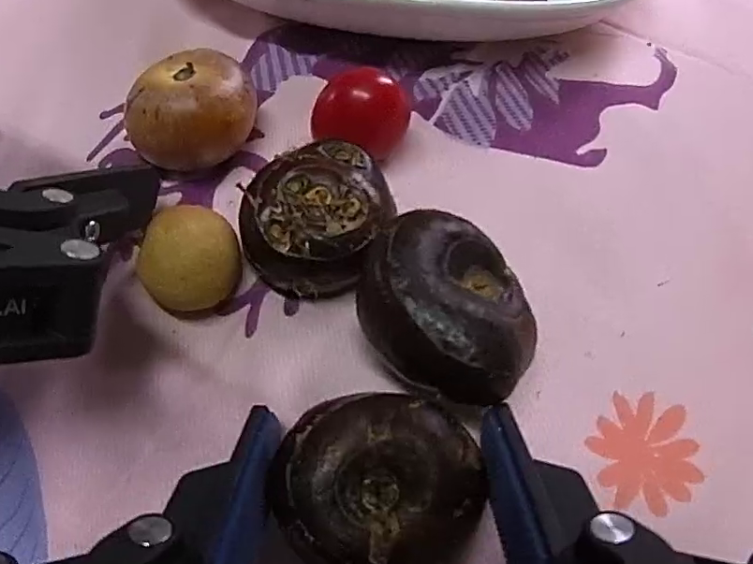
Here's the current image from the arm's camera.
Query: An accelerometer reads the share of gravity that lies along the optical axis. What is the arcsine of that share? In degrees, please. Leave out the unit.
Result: 56
